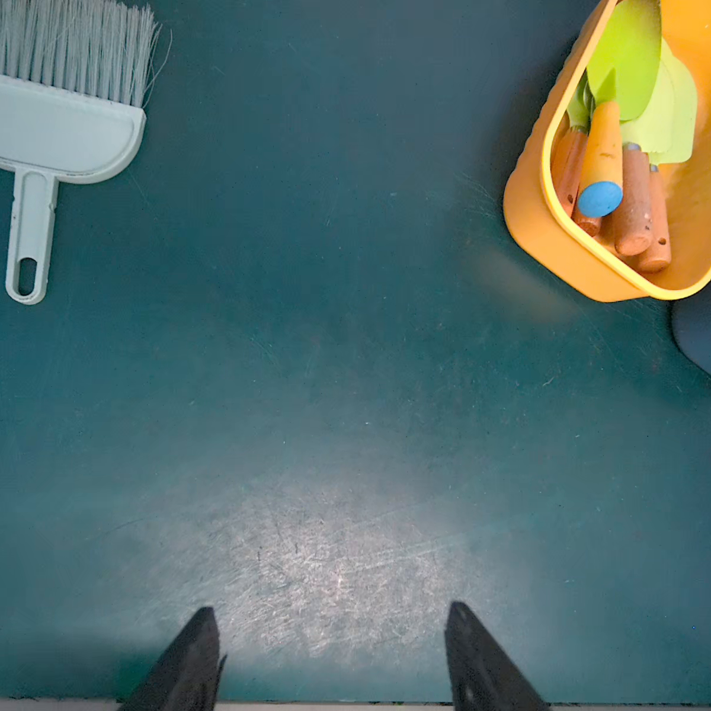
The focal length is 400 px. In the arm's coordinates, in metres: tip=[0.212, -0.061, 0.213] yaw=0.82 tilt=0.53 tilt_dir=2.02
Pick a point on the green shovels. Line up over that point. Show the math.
Green shovels: pixel (625, 54)
Spot straight below the gripper: (276, 453)
Gap right in the image ≈ 0.270 m
Gap up in the image ≈ 0.289 m
Image right, in the arm's axes = (cos(yaw), sin(yaw)) = (cos(0.82), sin(0.82)) = (0.682, 0.731)
Image up, in the arm's axes = (-sin(yaw), cos(yaw)) = (-0.731, 0.682)
Move = gap right * image right + gap up * image up = 0.270 * (0.682, 0.731) + 0.289 * (-0.731, 0.682) = (-0.027, 0.394) m
New position = tip + move = (0.212, -0.061) + (-0.027, 0.394) = (0.185, 0.333) m
Distance to move = sqrt((-0.027)^2 + 0.394^2) = 0.395 m
Lined up before moving (within 0.02 m)? 0.395 >= 0.02, so no
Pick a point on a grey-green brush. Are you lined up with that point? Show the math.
Grey-green brush: pixel (41, 123)
Spot straight below the gripper: (276, 453)
Gap right in the image ≈ -0.150 m
Gap up in the image ≈ 0.206 m
Image right, in the arm's axes = (cos(yaw), sin(yaw)) = (cos(0.82), sin(0.82)) = (0.682, 0.731)
Image up, in the arm's axes = (-sin(yaw), cos(yaw)) = (-0.731, 0.682)
Move = gap right * image right + gap up * image up = -0.150 * (0.682, 0.731) + 0.206 * (-0.731, 0.682) = (-0.253, 0.031) m
New position = tip + move = (0.212, -0.061) + (-0.253, 0.031) = (-0.041, -0.030) m
Distance to move = sqrt((-0.253)^2 + 0.031^2) = 0.255 m
Lined up (within 0.02 m)? 0.255 >= 0.02, so no
